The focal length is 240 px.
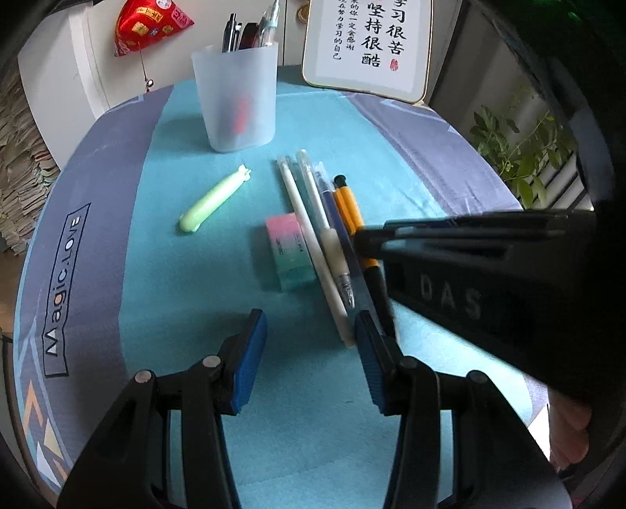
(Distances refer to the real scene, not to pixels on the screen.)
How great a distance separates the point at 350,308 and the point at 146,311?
12.1cm

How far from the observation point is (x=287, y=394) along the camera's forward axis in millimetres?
105

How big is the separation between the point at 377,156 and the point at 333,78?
0.583 ft

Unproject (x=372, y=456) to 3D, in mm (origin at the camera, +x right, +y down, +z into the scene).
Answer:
(30, 103, 89)

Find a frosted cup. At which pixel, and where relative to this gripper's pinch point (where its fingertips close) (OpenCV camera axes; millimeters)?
(236,98), offset (-60, -157, 19)

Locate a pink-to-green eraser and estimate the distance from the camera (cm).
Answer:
[291,252], 13.4 cm

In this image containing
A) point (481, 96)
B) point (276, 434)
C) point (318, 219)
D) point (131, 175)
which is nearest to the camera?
point (276, 434)

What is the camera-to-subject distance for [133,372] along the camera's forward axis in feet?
0.312

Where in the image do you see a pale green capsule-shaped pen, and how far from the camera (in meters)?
(213, 197), 0.153 meters

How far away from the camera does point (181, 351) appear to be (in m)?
0.108

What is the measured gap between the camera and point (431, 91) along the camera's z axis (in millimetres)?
645

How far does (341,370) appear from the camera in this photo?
0.371 feet

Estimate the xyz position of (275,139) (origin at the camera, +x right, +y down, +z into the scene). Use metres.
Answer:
(-0.037, -0.110, 0.207)

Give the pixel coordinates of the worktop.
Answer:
(98,188)

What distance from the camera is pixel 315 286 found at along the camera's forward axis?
0.135 meters

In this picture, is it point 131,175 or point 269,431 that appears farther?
point 131,175

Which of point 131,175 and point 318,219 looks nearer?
point 318,219

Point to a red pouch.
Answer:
(148, 23)

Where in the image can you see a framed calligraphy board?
(367,42)

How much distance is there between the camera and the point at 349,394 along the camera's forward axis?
10.7cm

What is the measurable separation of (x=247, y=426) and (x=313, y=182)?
0.519 ft

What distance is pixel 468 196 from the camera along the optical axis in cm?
19.5

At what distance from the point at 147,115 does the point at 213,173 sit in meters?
0.211
